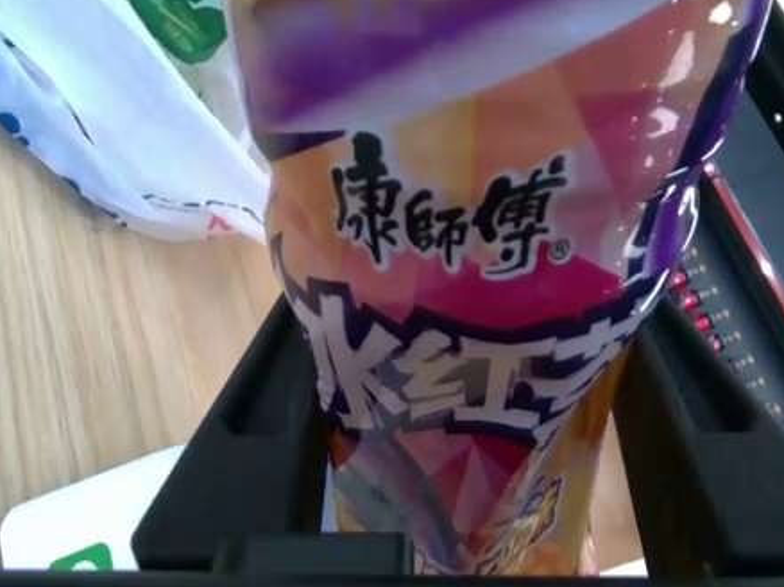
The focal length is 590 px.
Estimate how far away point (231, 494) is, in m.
0.069
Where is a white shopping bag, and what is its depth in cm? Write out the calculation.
Location: (27, 22)
Edges: (20, 141), (142, 25)
Apparent span = √((142 - 20)² + (141 - 25)²) = 168 px
Actual span ≈ 5.9 cm
Distance = focal length × actual span / apparent span = 590 × 5.9 / 168 = 20.7 cm
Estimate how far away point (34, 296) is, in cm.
19.0
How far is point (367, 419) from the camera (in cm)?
8.1
